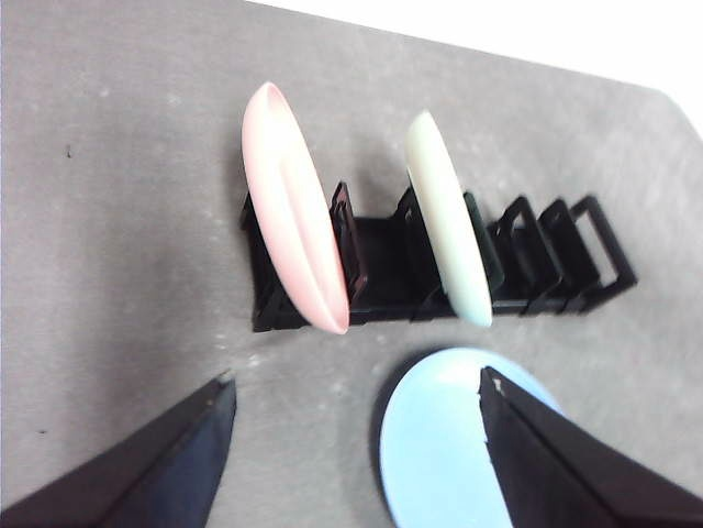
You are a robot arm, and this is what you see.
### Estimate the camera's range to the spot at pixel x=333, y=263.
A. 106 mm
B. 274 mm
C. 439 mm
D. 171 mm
C

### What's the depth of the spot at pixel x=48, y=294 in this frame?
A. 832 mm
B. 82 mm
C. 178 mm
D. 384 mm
D

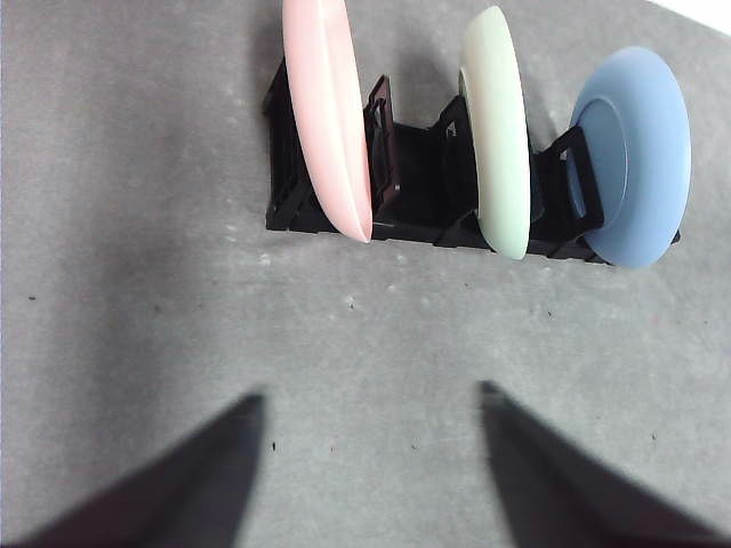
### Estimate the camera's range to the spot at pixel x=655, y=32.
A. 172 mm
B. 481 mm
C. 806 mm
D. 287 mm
C

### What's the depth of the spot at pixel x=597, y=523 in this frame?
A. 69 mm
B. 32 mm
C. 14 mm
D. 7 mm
A

